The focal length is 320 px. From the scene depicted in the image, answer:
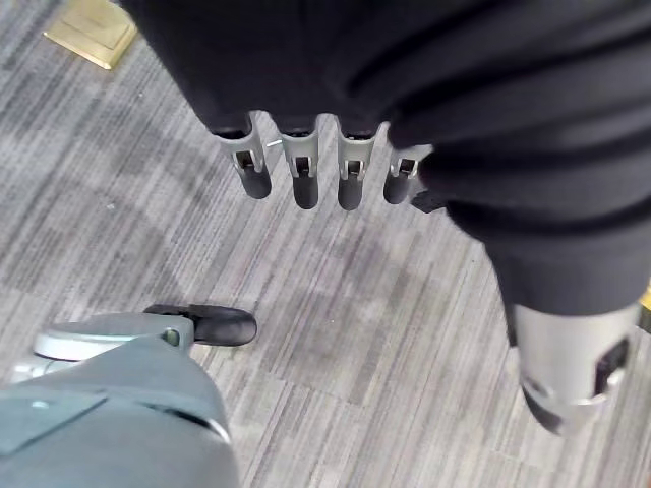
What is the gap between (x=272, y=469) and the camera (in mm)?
609

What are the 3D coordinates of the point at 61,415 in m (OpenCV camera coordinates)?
(-0.157, 0.088, 0.183)

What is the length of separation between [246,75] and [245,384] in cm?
60.9

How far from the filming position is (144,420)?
0.624 feet

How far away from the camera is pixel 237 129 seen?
0.363ft

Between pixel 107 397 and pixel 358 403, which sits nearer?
pixel 107 397

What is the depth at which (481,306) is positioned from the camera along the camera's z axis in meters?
0.742

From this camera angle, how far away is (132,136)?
1.875ft

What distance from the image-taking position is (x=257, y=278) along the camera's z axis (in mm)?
617

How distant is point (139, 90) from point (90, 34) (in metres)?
0.126

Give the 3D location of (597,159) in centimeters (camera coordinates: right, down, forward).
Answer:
(4.0, -1.6, 4.9)

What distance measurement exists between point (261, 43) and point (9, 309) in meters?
0.706

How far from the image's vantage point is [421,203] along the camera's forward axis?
63.7 cm

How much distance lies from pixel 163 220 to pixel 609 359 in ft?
2.088

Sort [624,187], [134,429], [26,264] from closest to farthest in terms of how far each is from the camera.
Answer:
[624,187] → [134,429] → [26,264]

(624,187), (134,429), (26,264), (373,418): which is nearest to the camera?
(624,187)

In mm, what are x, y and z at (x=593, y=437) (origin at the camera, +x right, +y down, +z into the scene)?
(685, 462, 843)

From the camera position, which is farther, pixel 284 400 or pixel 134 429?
pixel 284 400

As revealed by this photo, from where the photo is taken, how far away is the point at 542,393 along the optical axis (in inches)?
4.05

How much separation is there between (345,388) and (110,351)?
0.480 m

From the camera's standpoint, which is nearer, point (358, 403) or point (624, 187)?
point (624, 187)

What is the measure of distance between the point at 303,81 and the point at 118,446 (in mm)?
200

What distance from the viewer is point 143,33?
68 millimetres
